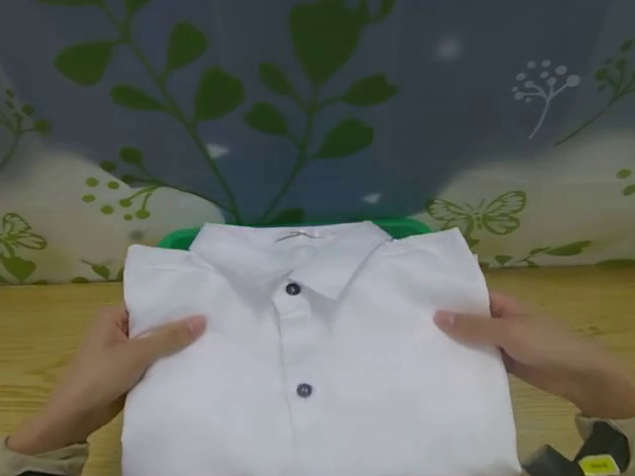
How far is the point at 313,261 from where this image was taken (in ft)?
1.371

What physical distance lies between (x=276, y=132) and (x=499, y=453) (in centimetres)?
38.3

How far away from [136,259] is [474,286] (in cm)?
26.8

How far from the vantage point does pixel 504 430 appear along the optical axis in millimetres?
359

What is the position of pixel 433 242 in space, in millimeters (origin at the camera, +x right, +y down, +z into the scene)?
(93, 5, 423)

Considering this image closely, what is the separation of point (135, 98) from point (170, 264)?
20.7cm

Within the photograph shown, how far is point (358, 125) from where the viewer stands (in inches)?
21.81

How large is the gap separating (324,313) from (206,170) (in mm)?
281

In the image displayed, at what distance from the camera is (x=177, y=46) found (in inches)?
18.27

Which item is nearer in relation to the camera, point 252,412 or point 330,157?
point 252,412

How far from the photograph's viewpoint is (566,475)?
35.3 centimetres

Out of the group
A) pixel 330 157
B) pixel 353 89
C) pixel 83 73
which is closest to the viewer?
pixel 83 73

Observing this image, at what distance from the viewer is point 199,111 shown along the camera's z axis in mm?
513

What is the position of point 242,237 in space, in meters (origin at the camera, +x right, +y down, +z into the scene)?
(-0.066, -0.001, 0.446)

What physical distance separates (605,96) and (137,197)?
50.7 centimetres

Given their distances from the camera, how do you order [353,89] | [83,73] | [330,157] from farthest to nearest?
1. [330,157]
2. [353,89]
3. [83,73]

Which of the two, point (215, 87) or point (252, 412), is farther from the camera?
point (215, 87)

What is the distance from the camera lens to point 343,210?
2.160 feet

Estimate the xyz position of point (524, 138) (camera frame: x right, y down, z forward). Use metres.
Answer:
(0.217, -0.116, 0.568)

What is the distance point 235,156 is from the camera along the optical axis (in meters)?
0.572

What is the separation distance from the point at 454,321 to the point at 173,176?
14.30 inches

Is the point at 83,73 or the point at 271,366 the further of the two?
the point at 83,73

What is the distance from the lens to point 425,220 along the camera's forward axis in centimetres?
67.6
